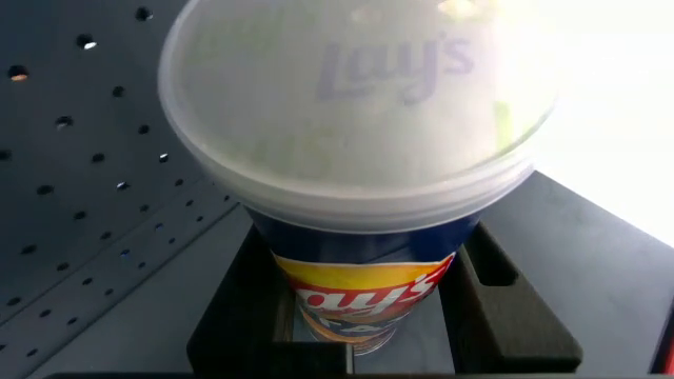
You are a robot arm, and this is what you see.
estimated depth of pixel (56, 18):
0.13 meters
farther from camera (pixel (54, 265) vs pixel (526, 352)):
pixel (54, 265)
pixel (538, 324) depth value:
0.07 meters
